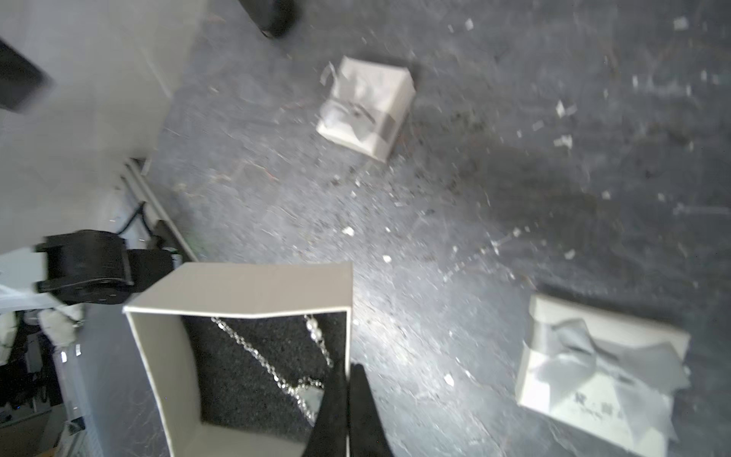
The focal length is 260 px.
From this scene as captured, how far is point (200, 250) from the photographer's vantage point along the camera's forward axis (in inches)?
16.31

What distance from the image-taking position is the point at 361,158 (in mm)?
282

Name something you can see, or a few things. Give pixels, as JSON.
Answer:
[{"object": "necklace", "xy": [273, 367]}]

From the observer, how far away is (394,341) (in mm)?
248

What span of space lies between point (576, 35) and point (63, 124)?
77.1cm

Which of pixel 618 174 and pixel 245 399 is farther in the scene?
pixel 618 174

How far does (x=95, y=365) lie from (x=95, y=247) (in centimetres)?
42.7

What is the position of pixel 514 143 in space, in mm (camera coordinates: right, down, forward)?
(135, -67, 212)

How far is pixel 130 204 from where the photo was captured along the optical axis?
1.802 ft

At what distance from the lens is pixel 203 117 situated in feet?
1.444

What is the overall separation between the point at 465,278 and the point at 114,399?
2.304 ft

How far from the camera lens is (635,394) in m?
0.152

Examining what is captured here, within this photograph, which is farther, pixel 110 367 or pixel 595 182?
pixel 110 367

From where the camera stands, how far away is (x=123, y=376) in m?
0.502

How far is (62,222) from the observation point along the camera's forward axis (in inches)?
22.00

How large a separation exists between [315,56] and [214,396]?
0.347 m

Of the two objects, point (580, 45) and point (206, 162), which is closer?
point (580, 45)

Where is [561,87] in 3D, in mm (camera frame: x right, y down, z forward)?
(164, -103, 199)
